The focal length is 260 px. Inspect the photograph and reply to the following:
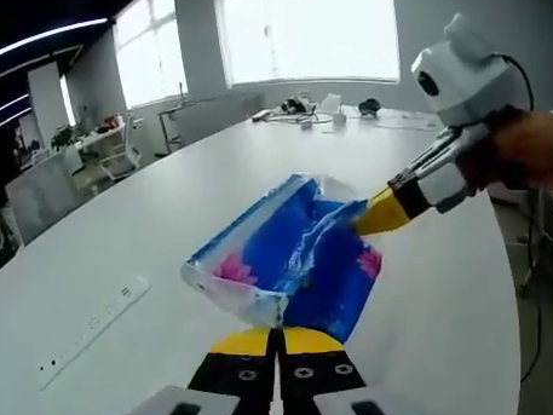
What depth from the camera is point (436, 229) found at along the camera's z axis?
0.422m

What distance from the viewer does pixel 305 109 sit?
146.5 cm

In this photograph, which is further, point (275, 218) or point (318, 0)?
point (318, 0)

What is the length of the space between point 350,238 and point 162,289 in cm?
33.1

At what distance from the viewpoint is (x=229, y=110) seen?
5.047 ft

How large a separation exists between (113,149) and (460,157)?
3349mm

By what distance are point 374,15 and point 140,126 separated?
3.441 metres

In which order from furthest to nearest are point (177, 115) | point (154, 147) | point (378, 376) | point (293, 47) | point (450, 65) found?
point (154, 147), point (293, 47), point (177, 115), point (378, 376), point (450, 65)

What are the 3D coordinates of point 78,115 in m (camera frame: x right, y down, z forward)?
(-5.006, -2.362, 4.689)

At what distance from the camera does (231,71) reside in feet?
8.127

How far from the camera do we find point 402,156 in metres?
0.744

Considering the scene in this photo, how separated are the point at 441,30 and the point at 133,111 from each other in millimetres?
4351

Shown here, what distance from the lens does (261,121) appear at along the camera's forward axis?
1.376m

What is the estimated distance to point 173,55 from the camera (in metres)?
2.735

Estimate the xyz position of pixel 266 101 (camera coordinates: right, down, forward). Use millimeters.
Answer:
(-97, -1069, 2409)

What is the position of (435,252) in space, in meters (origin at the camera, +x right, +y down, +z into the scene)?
(0.271, 0.075, 0.371)

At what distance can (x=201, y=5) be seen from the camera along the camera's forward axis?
210.5 cm

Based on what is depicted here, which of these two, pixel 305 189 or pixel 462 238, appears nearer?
pixel 305 189

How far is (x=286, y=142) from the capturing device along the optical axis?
38.30 inches

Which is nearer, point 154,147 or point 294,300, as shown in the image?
point 294,300

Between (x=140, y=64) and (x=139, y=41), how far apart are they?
391 millimetres

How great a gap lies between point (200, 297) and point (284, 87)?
228.2 cm

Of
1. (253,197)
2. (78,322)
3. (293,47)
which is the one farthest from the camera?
(293,47)
